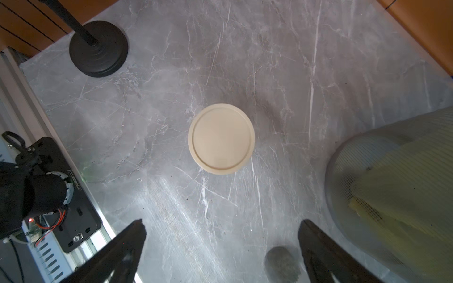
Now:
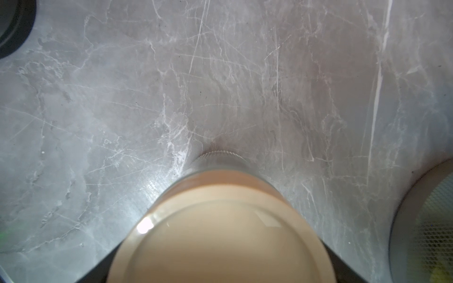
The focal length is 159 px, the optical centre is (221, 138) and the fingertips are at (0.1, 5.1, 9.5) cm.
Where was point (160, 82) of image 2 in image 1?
[190, 89]
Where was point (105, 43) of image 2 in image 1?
[162, 69]
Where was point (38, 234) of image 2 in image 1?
[115, 172]
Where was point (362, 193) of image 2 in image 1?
[306, 153]
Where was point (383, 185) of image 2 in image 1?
[318, 149]
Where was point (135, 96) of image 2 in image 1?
[176, 96]
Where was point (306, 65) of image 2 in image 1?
[270, 82]
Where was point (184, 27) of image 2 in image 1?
[204, 62]
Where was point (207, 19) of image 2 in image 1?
[217, 58]
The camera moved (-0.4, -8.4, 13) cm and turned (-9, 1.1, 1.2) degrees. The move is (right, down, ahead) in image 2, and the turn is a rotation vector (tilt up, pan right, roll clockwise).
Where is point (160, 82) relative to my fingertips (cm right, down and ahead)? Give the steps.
In image 1: (190, 89)
Lens distortion: small
Corrected for the turn = (190, 89) rotated by (9, -1.1, -1.2) degrees = (183, 60)
Shift in x = 183 − 160 = 23 px
Pixels from centre = 183 − 221 = -38 px
Depth = (focal length × move right − pixels from centre × move ahead) / shift = (159 × (-0.4) − (-38) × 13) / 23 = (-63.6 − (-494)) / 23 = 430.4 / 23 = 18.7 cm
Right of the camera ≈ -7.2 cm
Down from the camera ≈ -6.1 cm
From the fingertips = (right, down, depth) − fingertips = (-7.2, -6.1, 18.7) − (0.1, 5.1, 9.5) = (-7.3, -11.2, 9.2) cm
Between the fingers? no
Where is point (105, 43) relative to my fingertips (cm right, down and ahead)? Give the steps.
In image 1: (162, 69)
Lens distortion: small
Corrected for the turn = (162, 69) rotated by (9, -1.1, -1.2) degrees = (151, 38)
Shift in x = 151 − 105 = 46 px
Pixels from centre = 151 − 221 = -70 px
Depth = (focal length × move right − pixels from centre × move ahead) / shift = (159 × (-0.4) − (-70) × 13) / 46 = (-63.6 − (-910)) / 46 = 846.4 / 46 = 18.4 cm
Right of the camera ≈ -13.5 cm
Down from the camera ≈ -10.3 cm
From the fingertips = (right, down, depth) − fingertips = (-13.5, -10.3, 18.4) − (0.1, 5.1, 9.5) = (-13.6, -15.4, 8.9) cm
Between the fingers? no
